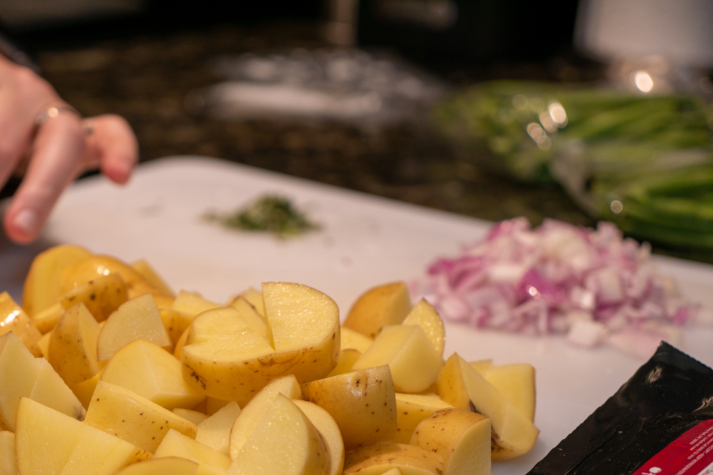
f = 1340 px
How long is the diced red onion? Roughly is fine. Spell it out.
Five inches
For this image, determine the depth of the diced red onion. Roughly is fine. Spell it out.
Twenty-three inches
